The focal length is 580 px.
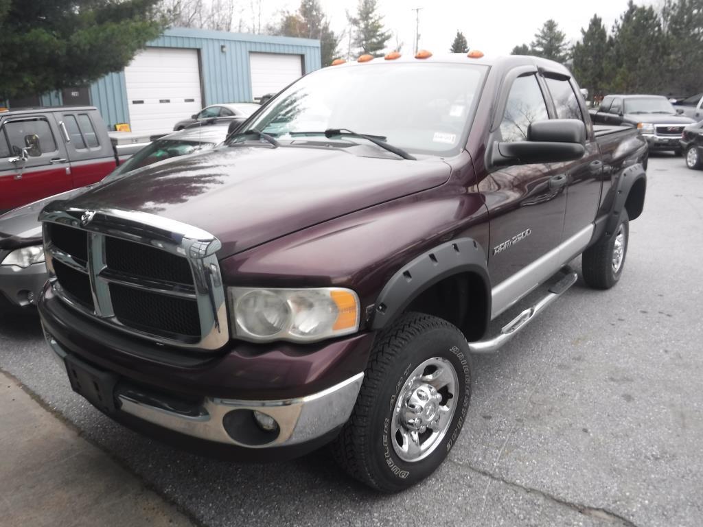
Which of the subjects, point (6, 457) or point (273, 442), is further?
point (6, 457)

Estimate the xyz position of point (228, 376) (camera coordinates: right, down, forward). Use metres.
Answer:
(-0.41, 0.38, 1.95)

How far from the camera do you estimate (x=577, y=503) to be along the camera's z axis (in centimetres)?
247

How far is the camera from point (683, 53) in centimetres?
2980

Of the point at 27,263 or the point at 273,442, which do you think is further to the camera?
the point at 27,263

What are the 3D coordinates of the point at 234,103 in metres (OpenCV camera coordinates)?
(-3.53, -4.84, 17.52)

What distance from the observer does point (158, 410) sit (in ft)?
6.89

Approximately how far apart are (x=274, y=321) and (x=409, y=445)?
3.09ft

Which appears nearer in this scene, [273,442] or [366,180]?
[273,442]

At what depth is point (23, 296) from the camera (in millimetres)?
4160

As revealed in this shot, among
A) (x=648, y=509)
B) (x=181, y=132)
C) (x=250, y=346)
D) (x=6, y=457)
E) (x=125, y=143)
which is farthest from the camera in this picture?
(x=125, y=143)

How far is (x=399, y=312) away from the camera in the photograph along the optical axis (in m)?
2.24

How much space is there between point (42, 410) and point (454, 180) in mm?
2651

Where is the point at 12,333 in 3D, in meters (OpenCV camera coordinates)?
(-2.63, 0.55, 4.50)

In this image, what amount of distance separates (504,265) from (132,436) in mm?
2159

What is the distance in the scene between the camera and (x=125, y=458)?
286 cm

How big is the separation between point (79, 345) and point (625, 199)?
14.3 feet

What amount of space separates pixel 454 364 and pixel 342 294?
85cm

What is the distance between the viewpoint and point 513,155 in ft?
9.62

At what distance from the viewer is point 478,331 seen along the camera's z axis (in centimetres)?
296

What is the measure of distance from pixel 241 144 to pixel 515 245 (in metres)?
1.66

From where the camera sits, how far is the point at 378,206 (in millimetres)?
2371

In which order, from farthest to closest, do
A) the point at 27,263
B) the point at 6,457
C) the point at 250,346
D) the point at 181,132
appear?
1. the point at 181,132
2. the point at 27,263
3. the point at 6,457
4. the point at 250,346
